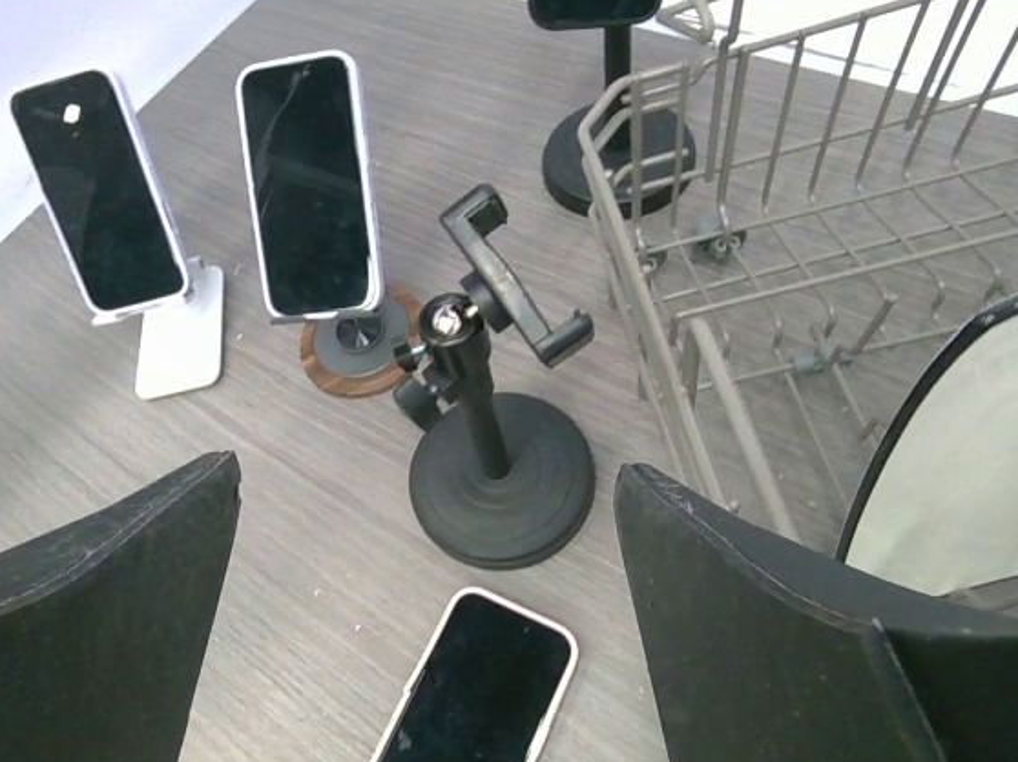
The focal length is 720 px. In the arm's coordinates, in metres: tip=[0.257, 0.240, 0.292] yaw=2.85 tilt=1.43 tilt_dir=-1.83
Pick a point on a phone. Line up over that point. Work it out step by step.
Phone: pixel (457, 755)
Spot straight below the gripper: (543, 686)
Error right in the picture ≈ -0.046 m
Error up in the picture ≈ -0.032 m
Picture right, in the arm's axes = (cos(yaw), sin(yaw)) = (cos(2.85), sin(2.85)) = (-0.958, 0.287)
Picture up, in the arm's axes = (-sin(yaw), cos(yaw)) = (-0.287, -0.958)
Move = error right × picture right + error up × picture up = -0.046 × (-0.958, 0.287) + (-0.032) × (-0.287, -0.958) = (0.053, 0.017) m
Target = tip + move = (0.257, 0.240) + (0.053, 0.017) = (0.310, 0.257) m
Length of the move = √(0.053² + 0.017²) = 0.056 m
Lined up already (within 0.02 m)? 0.056 ≥ 0.02, so no
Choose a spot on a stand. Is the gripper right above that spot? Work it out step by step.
Stand: pixel (566, 181)
Spot straight below the gripper: (543, 686)
Error right in the picture ≈ 0.044 m
Error up in the picture ≈ 0.343 m
Picture right, in the arm's axes = (cos(yaw), sin(yaw)) = (cos(2.85), sin(2.85)) = (-0.958, 0.287)
Picture up, in the arm's axes = (-sin(yaw), cos(yaw)) = (-0.287, -0.958)
Move = error right × picture right + error up × picture up = 0.044 × (-0.958, 0.287) + 0.343 × (-0.287, -0.958) = (-0.141, -0.316) m
Target = tip + move = (0.257, 0.240) + (-0.141, -0.316) = (0.116, -0.076) m
Length of the move = √((-0.141)² + (-0.316)²) = 0.346 m
Lined up (within 0.02 m)? 0.346 ≥ 0.02, so no
